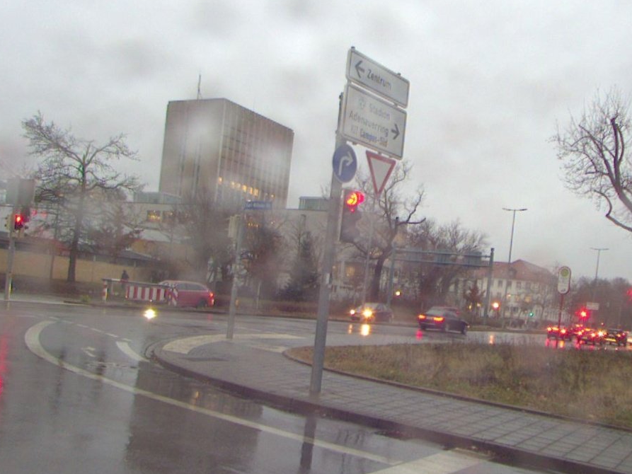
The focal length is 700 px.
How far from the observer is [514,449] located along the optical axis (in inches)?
323

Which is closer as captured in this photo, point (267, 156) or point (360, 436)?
point (360, 436)

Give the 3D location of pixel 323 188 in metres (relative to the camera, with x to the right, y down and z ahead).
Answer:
(0.12, -0.72, 11.17)

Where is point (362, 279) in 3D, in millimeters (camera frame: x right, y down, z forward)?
(4496, 3962, 67855)

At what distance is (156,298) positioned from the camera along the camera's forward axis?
31.5 m

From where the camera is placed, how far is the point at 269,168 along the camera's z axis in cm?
1127

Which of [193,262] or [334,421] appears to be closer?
[334,421]

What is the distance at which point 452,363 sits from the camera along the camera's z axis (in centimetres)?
1587

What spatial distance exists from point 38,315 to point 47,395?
444 inches

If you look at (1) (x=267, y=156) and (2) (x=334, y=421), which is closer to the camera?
(2) (x=334, y=421)

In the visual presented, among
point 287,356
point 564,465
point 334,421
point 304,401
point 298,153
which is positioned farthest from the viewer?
point 287,356

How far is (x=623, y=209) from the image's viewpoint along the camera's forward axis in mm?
24821

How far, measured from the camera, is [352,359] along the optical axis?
1527cm

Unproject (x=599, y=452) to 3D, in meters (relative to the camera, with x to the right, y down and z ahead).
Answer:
(3.56, 2.60, 8.42)

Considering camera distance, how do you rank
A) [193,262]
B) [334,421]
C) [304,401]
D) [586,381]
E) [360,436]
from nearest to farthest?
1. [360,436]
2. [334,421]
3. [304,401]
4. [586,381]
5. [193,262]

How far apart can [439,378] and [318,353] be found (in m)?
3.34

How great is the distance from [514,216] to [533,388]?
2447 inches

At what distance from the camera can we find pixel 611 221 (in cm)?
2678

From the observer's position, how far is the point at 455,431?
8943 millimetres

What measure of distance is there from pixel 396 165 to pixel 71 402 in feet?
20.7

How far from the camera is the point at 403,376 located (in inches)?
513

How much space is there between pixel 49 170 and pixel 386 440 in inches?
2043

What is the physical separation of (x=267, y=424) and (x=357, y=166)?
14.9ft
